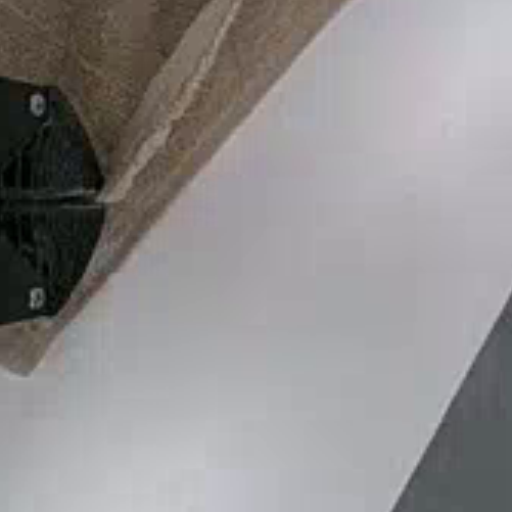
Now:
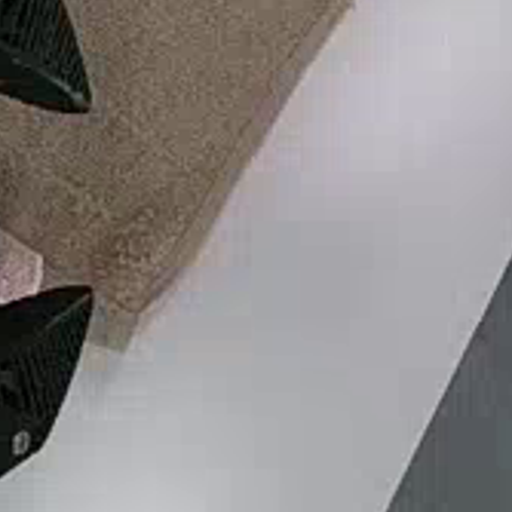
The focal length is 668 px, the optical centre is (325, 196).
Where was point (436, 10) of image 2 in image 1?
out of view
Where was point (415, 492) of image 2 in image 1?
[450, 496]
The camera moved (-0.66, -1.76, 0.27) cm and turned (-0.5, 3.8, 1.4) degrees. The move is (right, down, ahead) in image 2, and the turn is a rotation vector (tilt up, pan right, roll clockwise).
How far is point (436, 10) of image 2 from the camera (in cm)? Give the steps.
In image 1: out of view, so can't triangulate
Depth: about 33.6 cm
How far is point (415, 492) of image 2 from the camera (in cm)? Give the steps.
In image 1: (450, 496)
Lens distortion: small
Corrected for the turn = (450, 496) rotated by (0.5, -3.8, -1.4) degrees = (411, 483)
Shift in y = 483 - 492 = -9 px, too small to triangulate
Depth: about 148.4 cm
